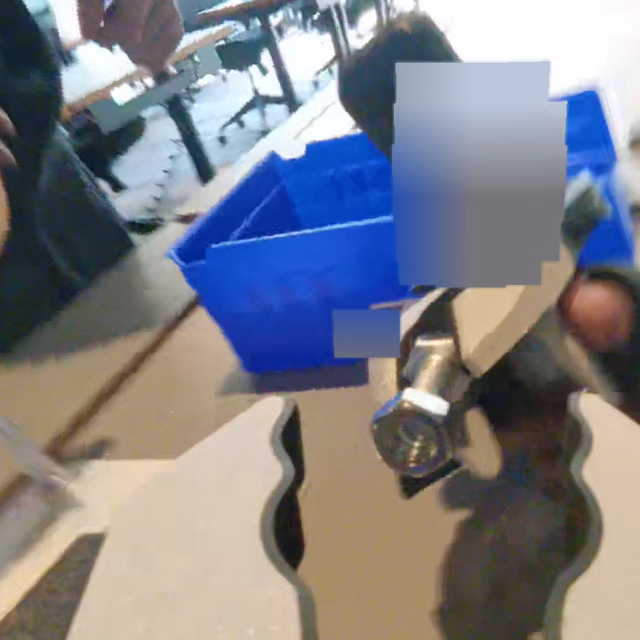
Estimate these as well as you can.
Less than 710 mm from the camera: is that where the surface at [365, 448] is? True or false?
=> True.
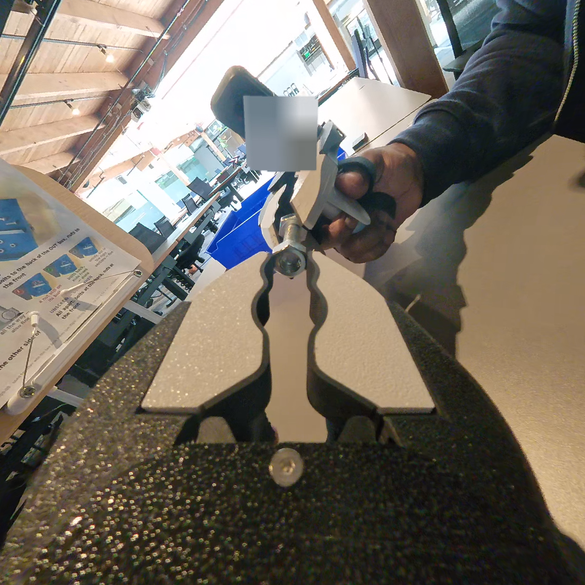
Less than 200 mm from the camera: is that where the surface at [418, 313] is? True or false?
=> False.
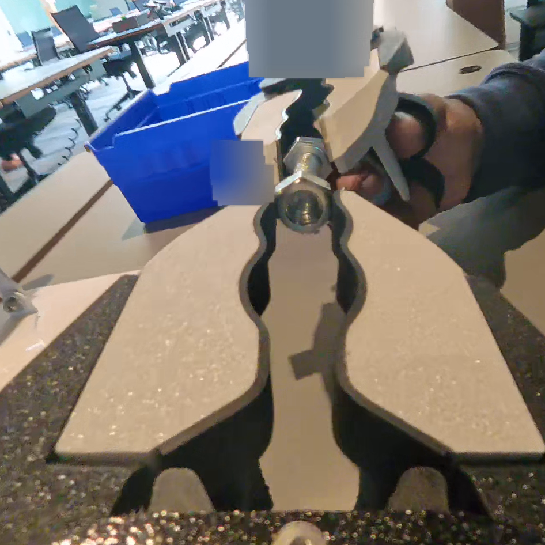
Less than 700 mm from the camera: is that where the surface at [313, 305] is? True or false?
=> True.
